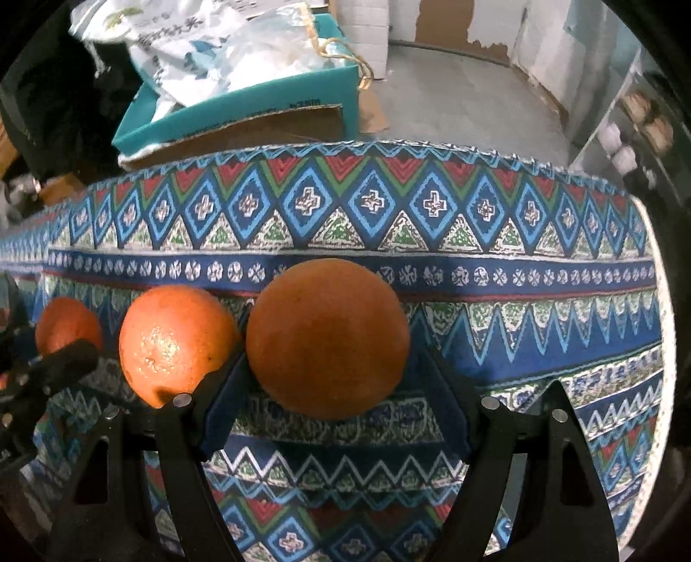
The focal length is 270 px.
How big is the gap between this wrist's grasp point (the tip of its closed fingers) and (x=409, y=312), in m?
0.045

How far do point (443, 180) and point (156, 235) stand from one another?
193 mm

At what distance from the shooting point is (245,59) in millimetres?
252

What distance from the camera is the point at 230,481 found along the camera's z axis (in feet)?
0.375

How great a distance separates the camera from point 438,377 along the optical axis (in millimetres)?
90

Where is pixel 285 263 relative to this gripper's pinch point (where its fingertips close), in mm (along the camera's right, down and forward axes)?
(-28, -46, 18)

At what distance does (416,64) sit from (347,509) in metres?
1.352

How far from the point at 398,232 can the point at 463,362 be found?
8.1cm

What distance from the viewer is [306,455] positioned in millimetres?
121

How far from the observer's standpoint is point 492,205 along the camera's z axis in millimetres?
139

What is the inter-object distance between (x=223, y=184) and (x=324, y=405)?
0.142 meters

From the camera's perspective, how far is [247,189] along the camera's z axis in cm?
15.1

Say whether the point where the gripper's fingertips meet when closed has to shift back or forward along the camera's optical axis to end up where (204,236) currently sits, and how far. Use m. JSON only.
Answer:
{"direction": "forward", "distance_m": 0.024}

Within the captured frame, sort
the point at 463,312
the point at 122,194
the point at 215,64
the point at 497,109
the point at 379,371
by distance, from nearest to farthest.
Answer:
the point at 379,371, the point at 463,312, the point at 122,194, the point at 215,64, the point at 497,109

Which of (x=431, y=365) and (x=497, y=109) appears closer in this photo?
(x=431, y=365)

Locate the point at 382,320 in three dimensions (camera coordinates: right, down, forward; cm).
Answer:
(1.7, 1.4, 9.0)

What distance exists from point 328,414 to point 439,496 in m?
0.094

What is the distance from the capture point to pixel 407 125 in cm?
69.1

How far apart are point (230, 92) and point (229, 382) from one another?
1.011 feet

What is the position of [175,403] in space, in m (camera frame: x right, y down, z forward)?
(-0.052, 0.040, 0.069)

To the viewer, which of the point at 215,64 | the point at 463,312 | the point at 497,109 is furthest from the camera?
the point at 497,109

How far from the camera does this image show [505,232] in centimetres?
13.9

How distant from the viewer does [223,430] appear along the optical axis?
75 millimetres

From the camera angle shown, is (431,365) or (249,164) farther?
(249,164)

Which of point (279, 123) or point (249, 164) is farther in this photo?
point (279, 123)

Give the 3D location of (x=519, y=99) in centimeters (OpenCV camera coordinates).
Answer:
(83.0, -80.6, 76.7)

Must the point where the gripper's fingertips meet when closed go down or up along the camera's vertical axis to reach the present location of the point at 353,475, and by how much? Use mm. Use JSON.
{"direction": "down", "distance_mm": 69}
